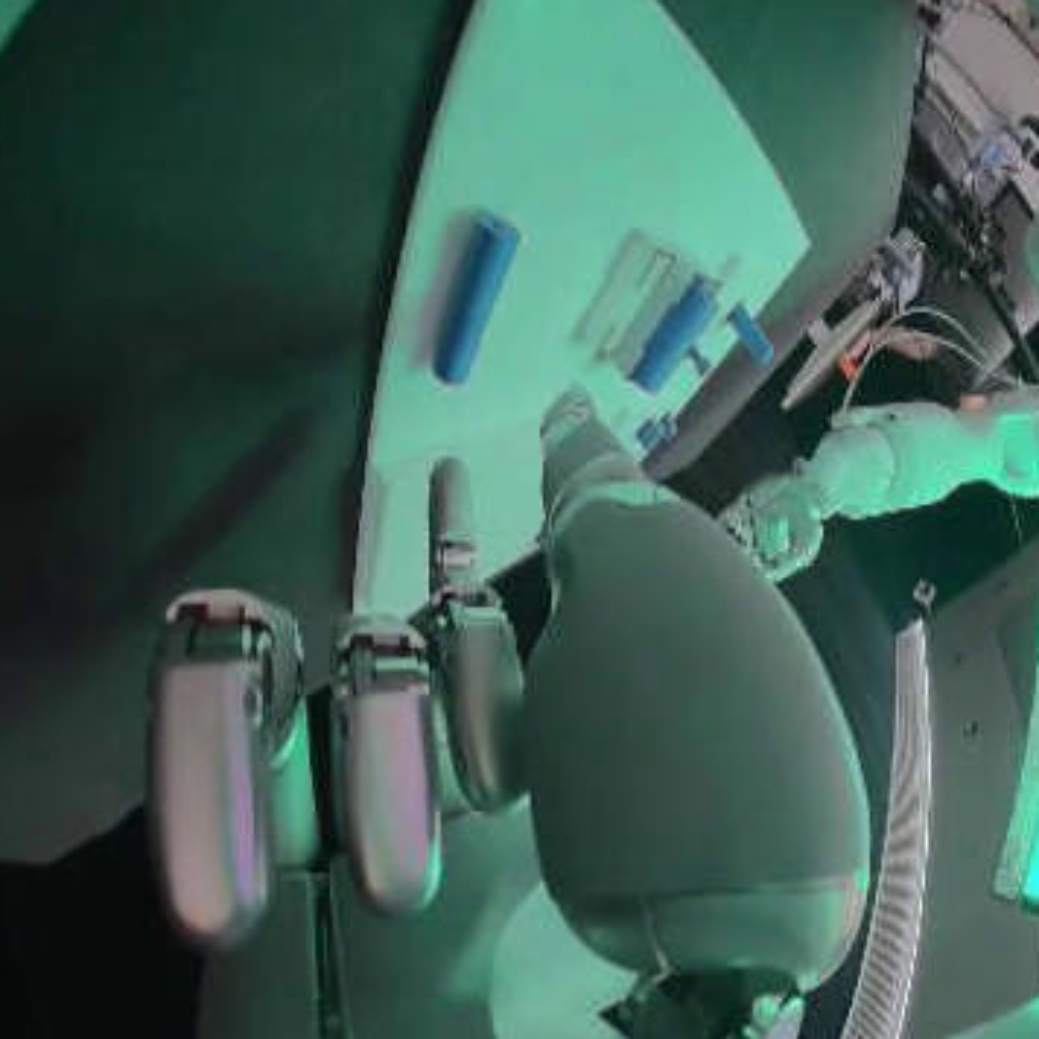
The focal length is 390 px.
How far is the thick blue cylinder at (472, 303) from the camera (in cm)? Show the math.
True size ≈ 4.8 cm
Edge pixels: (447, 380), (500, 219)
Size in the image = √((500 - 447)² + (380 - 219)²) = 169 px
Distance = focal length · true size / size in the image = 390 · 4.8 / 169 = 11.1 cm
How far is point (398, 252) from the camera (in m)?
0.101
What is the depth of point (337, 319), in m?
0.105
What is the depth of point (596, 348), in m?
0.192
